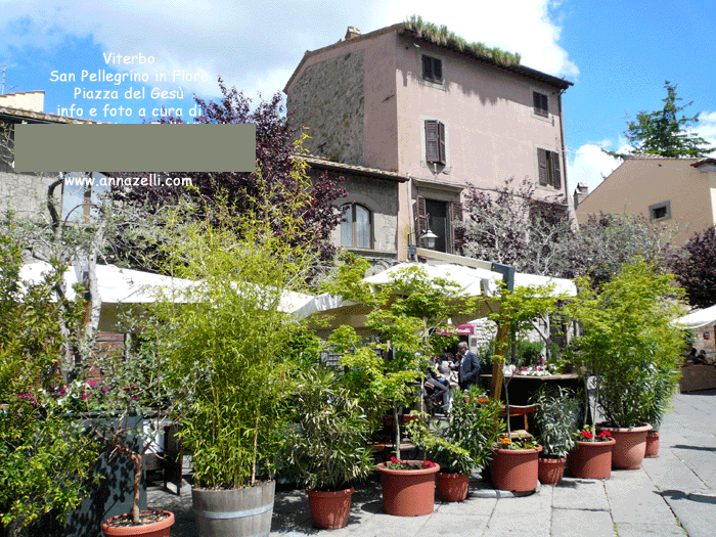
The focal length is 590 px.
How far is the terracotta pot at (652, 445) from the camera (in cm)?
808.6
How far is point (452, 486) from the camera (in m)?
5.922
